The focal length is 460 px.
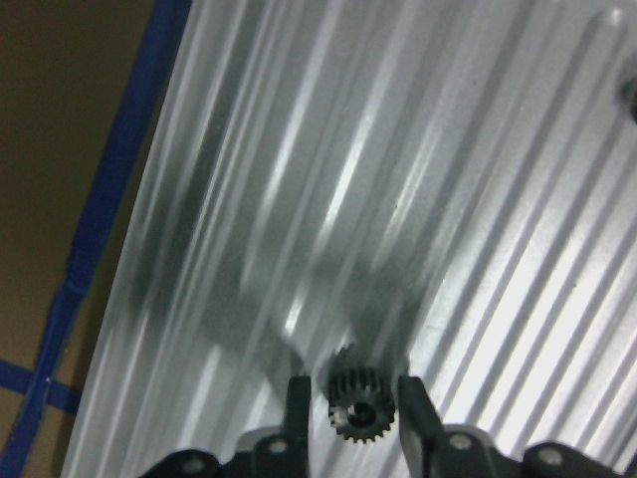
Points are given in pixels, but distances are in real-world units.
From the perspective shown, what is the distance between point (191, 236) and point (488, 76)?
0.332ft

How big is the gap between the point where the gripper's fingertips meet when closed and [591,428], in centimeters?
8.3

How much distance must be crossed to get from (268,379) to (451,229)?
7.8cm

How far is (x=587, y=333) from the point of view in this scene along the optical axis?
153 millimetres

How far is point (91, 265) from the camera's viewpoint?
0.15 meters

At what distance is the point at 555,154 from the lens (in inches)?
5.52

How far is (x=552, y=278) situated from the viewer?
0.488ft

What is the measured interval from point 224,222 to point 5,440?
0.11 metres

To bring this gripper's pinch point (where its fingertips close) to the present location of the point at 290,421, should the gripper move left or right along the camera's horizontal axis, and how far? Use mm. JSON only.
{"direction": "left", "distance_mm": 20}

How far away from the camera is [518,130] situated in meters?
0.14

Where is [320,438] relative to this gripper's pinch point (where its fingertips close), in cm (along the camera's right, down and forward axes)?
(-1.2, 1.2, 0.1)

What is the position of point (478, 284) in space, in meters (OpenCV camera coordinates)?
(0.051, 0.015, 0.149)

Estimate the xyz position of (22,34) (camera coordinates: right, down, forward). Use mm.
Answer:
(-87, -60, 134)

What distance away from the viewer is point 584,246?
0.15 m

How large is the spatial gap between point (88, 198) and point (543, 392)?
16.3 centimetres

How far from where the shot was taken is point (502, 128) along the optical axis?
13.9cm

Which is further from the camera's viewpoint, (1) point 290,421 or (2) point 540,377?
(2) point 540,377

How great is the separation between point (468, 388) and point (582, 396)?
4.0 centimetres

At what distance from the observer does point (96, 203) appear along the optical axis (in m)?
0.14

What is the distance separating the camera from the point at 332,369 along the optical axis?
155mm

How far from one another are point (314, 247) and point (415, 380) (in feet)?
0.18

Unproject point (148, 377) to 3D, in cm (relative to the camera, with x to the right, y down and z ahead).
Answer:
(-5.8, 4.7, 15.5)

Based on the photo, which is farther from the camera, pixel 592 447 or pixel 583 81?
pixel 592 447
